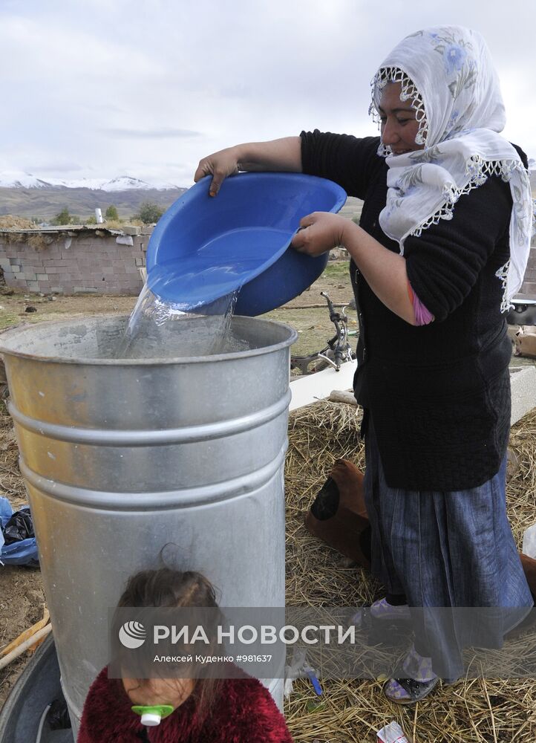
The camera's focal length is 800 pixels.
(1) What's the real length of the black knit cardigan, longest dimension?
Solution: Around 0.83 m long.
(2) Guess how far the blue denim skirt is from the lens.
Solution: It's 1.99 m away.
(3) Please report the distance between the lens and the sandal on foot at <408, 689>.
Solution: The sandal on foot at <408, 689> sits about 2.11 m away.
